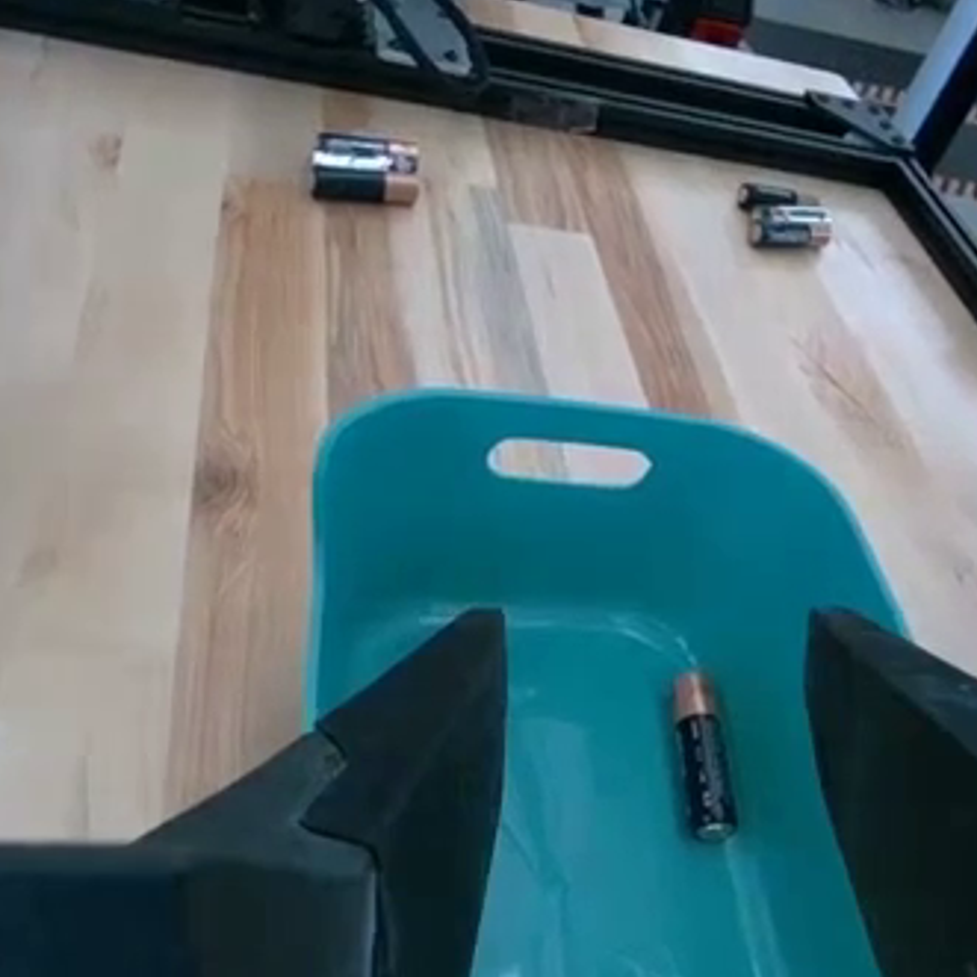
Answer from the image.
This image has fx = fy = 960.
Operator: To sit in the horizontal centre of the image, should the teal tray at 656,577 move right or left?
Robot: Left.
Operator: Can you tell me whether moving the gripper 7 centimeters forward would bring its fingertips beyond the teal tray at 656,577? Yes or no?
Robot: No.
